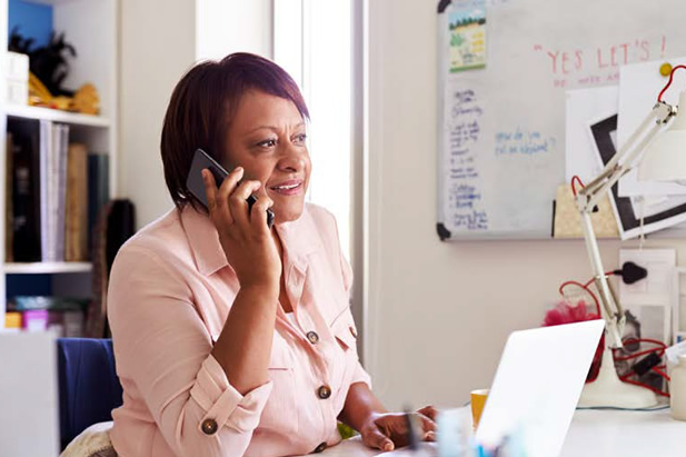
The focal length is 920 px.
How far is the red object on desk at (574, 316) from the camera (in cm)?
215.4
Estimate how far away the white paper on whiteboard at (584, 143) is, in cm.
225.4
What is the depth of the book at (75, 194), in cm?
307.6
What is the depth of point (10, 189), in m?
2.90
